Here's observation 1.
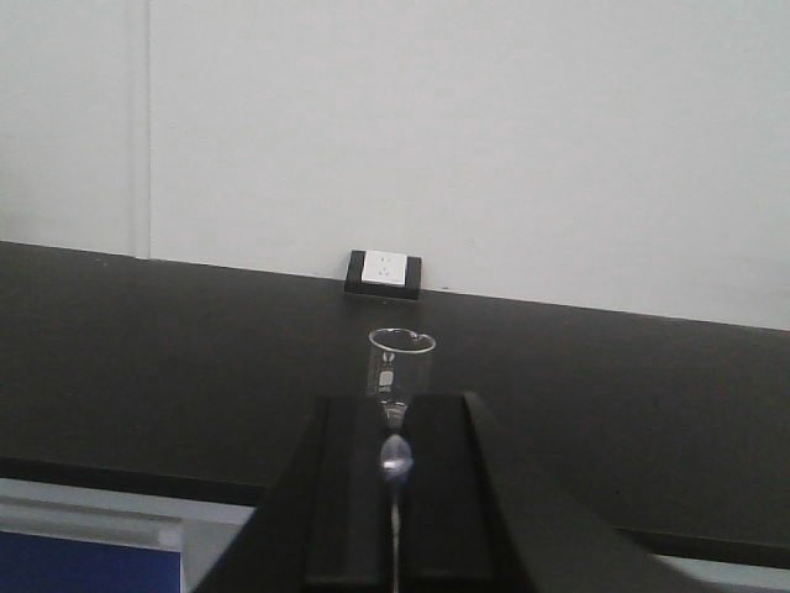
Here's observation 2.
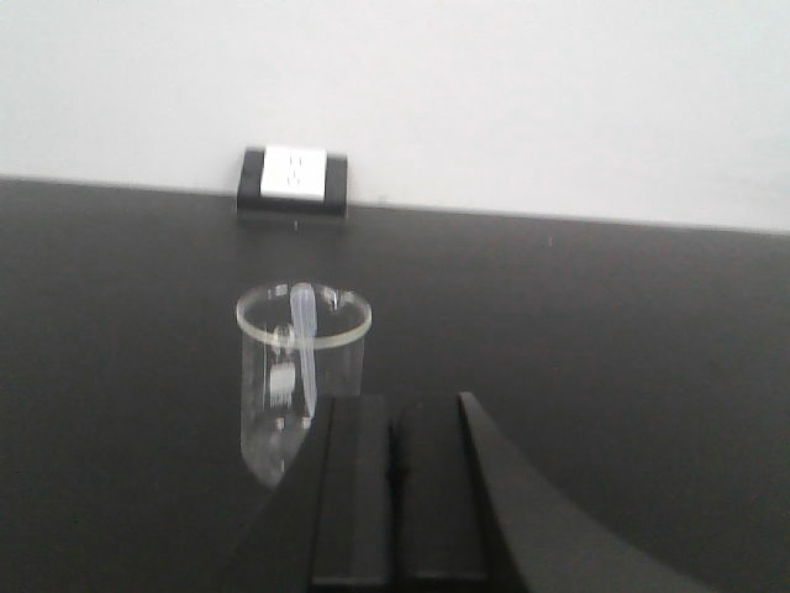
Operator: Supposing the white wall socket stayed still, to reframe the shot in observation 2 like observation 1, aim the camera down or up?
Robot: up
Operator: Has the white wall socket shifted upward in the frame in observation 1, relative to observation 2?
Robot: no
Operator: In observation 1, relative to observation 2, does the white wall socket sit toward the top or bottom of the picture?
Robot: bottom
